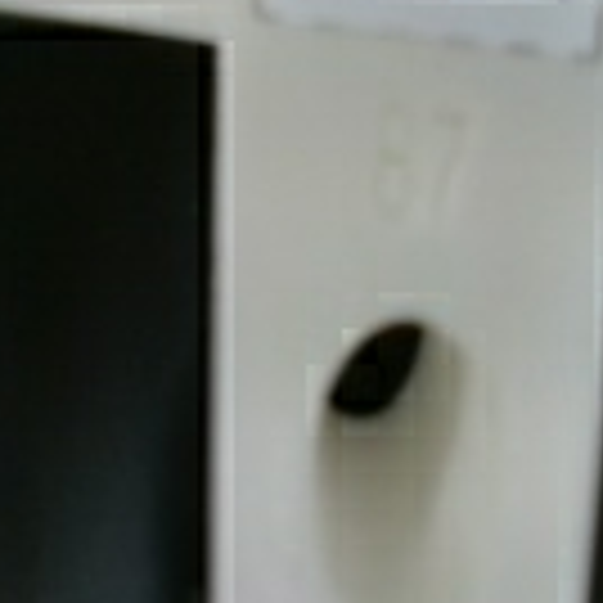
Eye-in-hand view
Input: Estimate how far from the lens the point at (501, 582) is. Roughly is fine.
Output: about 6 centimetres
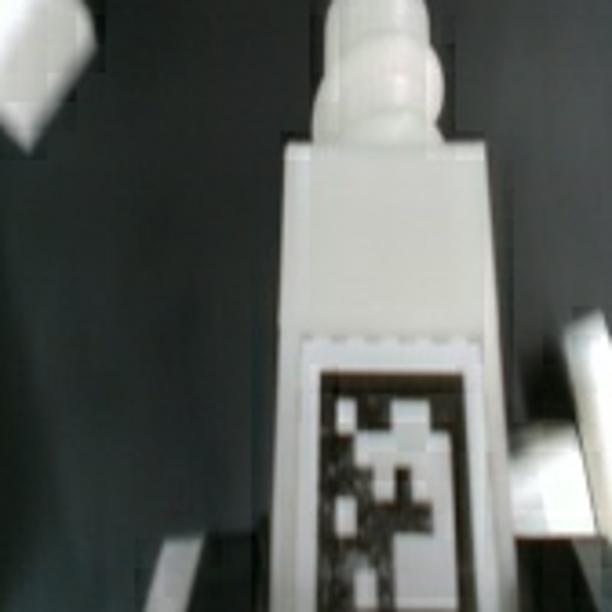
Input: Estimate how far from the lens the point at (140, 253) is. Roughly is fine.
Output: about 19 centimetres
